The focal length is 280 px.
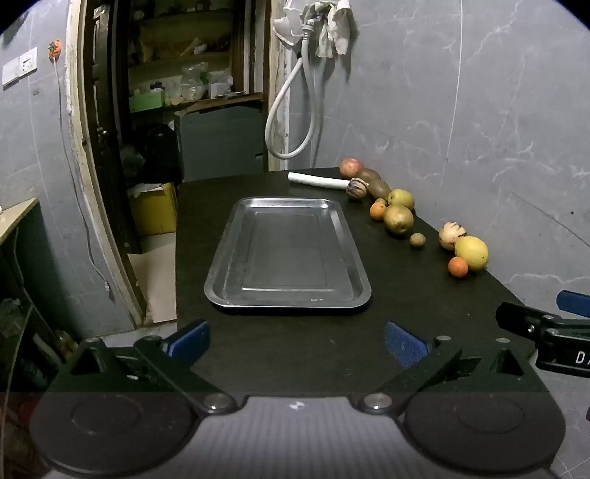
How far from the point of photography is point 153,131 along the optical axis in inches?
58.35

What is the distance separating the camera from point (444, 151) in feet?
1.47

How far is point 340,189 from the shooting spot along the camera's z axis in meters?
0.64

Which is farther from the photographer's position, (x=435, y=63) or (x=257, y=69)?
(x=257, y=69)

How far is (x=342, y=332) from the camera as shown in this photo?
0.980 feet

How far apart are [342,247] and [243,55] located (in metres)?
1.96

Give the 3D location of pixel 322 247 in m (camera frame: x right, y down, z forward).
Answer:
(0.040, -0.012, 0.438)

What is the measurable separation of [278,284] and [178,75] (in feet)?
6.84

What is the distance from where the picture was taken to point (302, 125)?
3.042 feet

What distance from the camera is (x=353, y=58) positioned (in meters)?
0.61

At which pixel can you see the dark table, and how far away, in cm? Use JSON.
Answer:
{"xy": [295, 346], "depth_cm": 28.2}

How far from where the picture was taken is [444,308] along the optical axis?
329 millimetres

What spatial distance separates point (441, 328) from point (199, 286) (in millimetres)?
322

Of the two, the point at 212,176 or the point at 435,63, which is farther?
the point at 212,176

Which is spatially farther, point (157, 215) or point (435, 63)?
point (157, 215)

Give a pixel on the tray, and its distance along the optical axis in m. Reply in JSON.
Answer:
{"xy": [288, 299], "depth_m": 0.340}

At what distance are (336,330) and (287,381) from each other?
0.09 m

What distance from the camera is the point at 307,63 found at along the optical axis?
67.0cm

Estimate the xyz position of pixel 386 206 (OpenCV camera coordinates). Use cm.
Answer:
(17.2, -9.4, 50.7)
